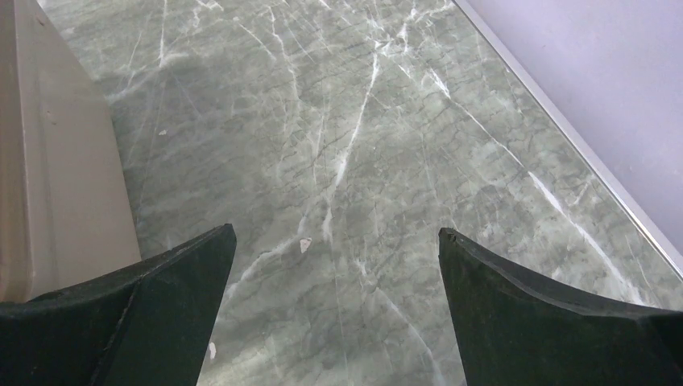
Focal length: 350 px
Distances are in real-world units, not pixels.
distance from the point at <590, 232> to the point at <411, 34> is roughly 0.202 m
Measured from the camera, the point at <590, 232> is 0.214 m away.
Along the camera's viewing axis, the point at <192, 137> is 0.245 m out.
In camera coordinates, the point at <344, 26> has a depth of 0.299 m.
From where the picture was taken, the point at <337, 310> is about 0.192 m away.
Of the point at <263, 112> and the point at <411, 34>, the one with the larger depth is the point at <411, 34>.
